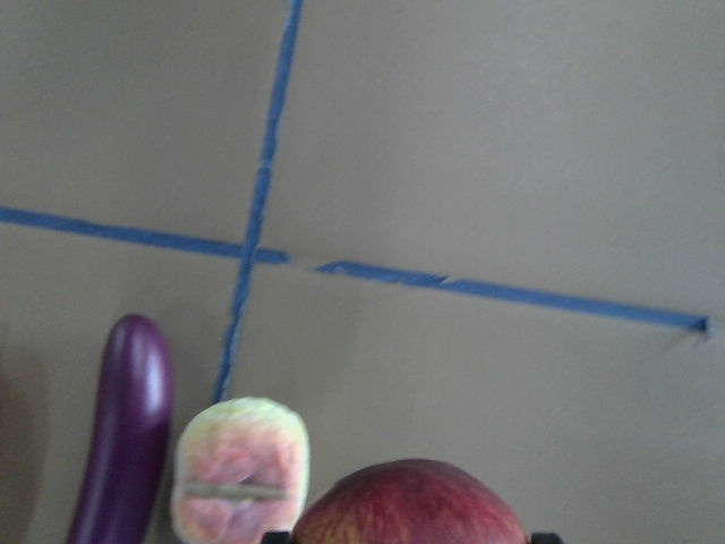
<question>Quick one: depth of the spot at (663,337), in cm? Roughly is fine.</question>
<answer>35 cm.</answer>
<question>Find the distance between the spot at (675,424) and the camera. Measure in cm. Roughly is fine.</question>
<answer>34 cm.</answer>
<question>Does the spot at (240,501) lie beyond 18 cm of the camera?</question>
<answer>Yep.</answer>
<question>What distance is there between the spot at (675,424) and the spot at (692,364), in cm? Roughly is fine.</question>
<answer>4 cm.</answer>
